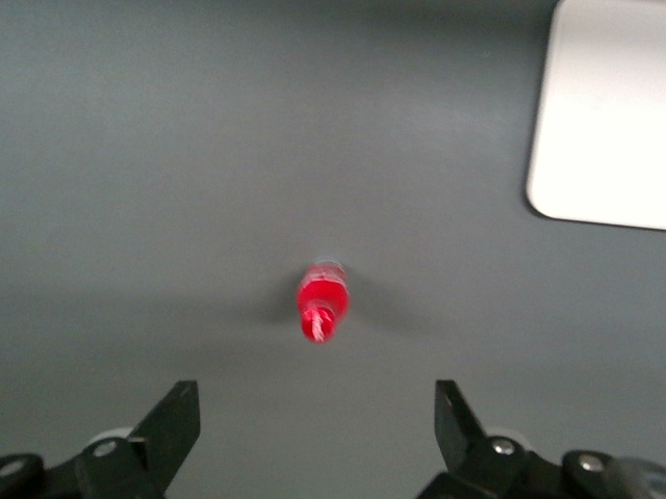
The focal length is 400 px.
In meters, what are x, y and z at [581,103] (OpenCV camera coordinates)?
(0.286, -0.173, 0.466)

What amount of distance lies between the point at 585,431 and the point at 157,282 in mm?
584

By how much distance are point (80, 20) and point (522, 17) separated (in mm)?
500

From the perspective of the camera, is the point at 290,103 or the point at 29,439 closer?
the point at 290,103

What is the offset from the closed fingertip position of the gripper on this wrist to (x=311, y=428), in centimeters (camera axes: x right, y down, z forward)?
(-2.4, 17.8, 36.2)

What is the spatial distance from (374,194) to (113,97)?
0.320m

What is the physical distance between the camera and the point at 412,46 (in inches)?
17.96

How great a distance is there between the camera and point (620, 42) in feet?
1.502

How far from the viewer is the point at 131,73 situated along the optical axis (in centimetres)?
45.3

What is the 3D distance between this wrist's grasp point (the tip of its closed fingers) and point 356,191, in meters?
0.346

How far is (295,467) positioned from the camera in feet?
1.719

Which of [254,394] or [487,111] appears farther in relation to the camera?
[254,394]

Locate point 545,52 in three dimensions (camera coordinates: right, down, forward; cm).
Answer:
(24.0, -22.9, 45.9)

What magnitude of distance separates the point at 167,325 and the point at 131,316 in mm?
44

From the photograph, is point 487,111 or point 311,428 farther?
point 311,428

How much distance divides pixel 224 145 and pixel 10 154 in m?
0.248

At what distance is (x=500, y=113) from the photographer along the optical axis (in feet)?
1.536

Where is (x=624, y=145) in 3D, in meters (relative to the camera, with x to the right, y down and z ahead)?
(0.342, -0.126, 0.473)

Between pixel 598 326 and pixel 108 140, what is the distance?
0.640 metres

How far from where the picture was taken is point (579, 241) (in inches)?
19.28

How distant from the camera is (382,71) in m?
0.459

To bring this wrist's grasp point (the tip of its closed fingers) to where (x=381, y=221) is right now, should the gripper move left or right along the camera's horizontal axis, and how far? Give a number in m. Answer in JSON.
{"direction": "right", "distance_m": 0.062}

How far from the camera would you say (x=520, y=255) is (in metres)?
0.491

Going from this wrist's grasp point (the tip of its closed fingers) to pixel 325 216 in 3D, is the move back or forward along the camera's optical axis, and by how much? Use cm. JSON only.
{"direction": "forward", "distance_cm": 32.5}

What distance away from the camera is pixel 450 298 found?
1.632 ft
